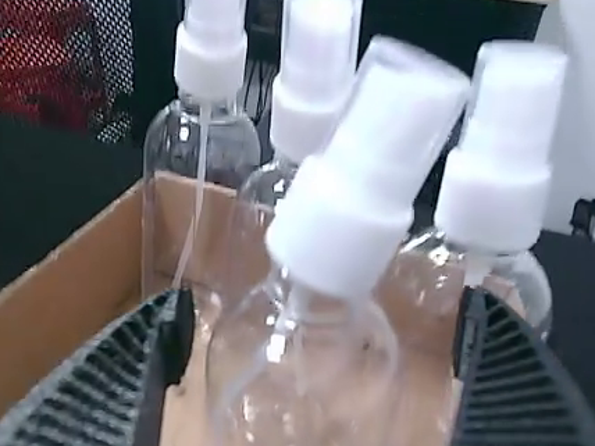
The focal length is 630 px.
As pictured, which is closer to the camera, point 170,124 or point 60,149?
point 170,124

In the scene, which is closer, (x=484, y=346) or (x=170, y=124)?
(x=484, y=346)

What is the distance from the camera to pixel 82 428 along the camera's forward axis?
9.0 cm

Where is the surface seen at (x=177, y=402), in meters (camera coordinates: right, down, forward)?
(-0.041, 0.061, 0.217)

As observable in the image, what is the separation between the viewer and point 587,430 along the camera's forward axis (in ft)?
0.294

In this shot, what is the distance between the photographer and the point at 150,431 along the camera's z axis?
0.101 metres

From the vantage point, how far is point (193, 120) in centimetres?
21.6

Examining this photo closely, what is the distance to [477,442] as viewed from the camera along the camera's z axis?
8.9 cm

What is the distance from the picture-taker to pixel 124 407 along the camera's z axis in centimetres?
9.5

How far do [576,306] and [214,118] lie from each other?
0.602 feet

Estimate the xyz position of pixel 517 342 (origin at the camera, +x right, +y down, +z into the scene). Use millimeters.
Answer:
(37, 20, 109)

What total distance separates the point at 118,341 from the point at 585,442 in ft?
0.234

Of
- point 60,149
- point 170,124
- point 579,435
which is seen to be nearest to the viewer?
point 579,435

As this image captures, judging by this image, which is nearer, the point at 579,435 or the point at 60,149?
the point at 579,435

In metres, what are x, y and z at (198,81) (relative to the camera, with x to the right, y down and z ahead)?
(-0.033, -0.047, 0.206)

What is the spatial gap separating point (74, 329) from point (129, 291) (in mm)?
36

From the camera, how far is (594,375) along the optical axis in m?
0.257

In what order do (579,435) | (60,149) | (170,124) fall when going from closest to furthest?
1. (579,435)
2. (170,124)
3. (60,149)

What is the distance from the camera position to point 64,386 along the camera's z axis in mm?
96

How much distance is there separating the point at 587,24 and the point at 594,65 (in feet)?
0.328

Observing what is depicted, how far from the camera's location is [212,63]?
202mm

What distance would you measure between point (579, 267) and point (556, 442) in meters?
0.246

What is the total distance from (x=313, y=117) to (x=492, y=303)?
7.3cm
